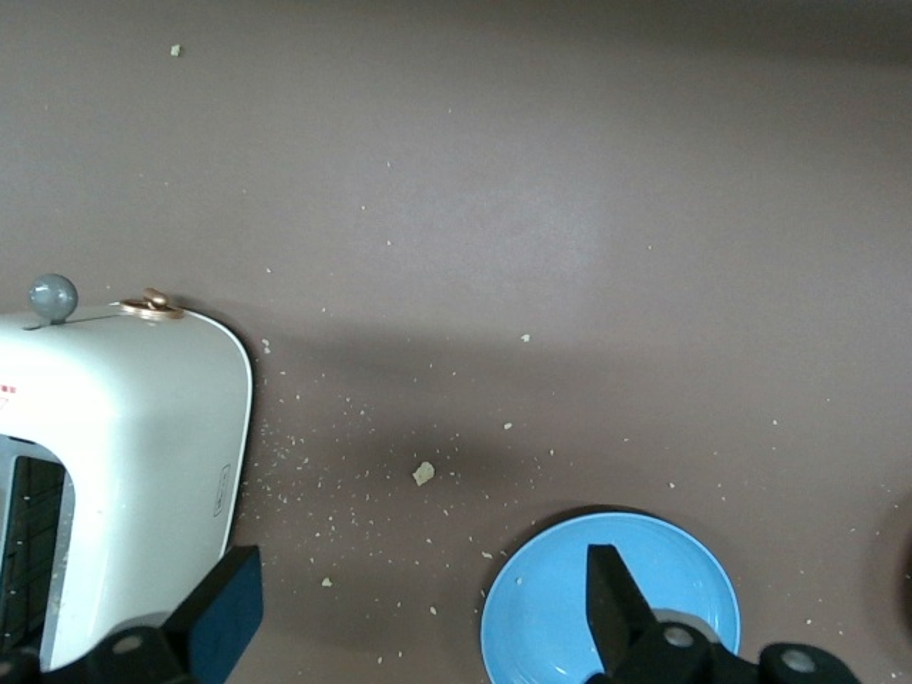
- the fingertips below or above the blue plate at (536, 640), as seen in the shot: above
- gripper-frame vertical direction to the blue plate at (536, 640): down
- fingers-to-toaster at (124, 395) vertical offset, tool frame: up: 2.9 cm
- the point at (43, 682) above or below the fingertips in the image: below
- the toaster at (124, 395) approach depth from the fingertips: 11.3 cm
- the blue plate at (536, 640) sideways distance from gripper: right: 7.1 cm
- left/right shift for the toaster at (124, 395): left: 15.8 cm
